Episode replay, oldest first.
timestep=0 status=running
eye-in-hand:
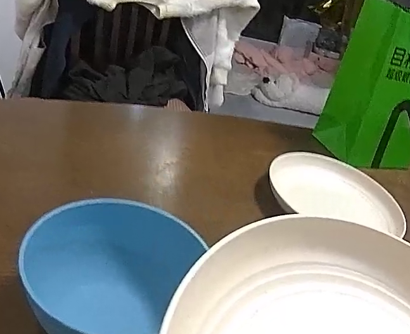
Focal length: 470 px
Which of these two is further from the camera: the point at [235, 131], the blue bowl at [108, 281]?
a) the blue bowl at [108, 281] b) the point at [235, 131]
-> b)
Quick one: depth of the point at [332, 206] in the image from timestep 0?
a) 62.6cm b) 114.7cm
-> a)
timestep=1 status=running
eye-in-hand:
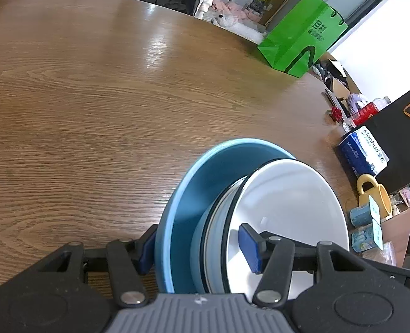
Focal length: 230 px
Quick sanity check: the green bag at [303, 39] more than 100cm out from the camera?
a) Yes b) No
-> b)
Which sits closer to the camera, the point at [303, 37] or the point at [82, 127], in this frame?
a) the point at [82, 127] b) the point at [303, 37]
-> a)
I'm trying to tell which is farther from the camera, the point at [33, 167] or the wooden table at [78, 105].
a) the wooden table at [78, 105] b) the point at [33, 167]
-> a)
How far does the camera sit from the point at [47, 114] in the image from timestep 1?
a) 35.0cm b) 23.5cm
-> b)
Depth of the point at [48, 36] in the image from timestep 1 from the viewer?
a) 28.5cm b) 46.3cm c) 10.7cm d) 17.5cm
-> a)
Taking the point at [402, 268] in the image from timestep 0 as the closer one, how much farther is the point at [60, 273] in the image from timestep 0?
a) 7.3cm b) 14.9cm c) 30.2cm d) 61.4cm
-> b)
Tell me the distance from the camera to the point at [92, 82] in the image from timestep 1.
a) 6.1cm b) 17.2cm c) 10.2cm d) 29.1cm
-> d)
